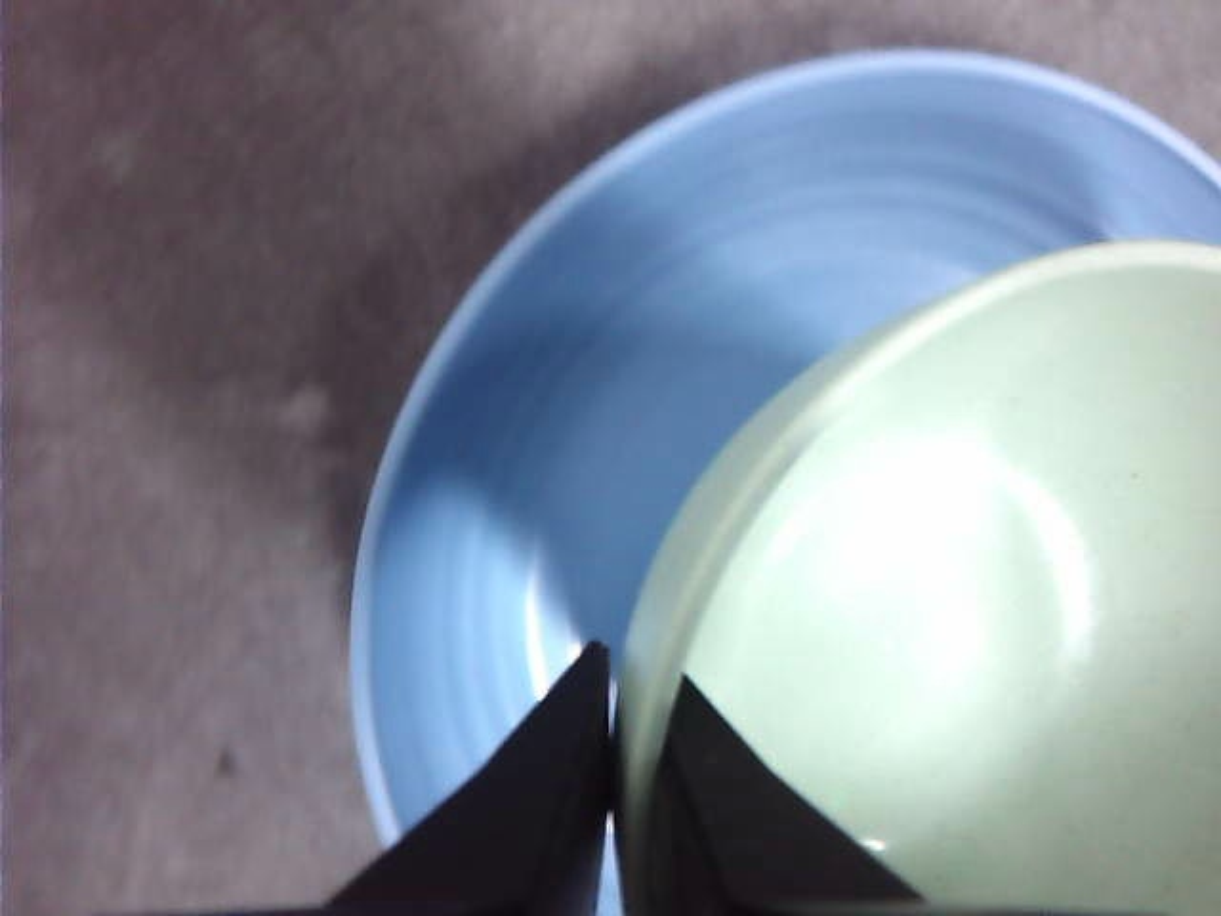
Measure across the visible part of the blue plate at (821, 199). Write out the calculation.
Actual size ≈ 15.8 cm
Edge pixels: (354, 602), (1074, 80)
Apparent size = √((1074 − 354)² + (602 − 80)²) = 889 px
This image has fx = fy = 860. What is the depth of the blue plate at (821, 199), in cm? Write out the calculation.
Distance from the camera = focal length × actual size / apparent size = 860 × 15.8 / 889 = 15.3 cm
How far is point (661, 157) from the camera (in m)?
0.150
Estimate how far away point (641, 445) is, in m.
0.171
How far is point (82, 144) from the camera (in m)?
0.157
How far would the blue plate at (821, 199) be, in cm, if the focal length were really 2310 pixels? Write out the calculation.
Distance from the camera = focal length × actual size / apparent size = 2310 × 15.8 / 889 = 41.1 cm
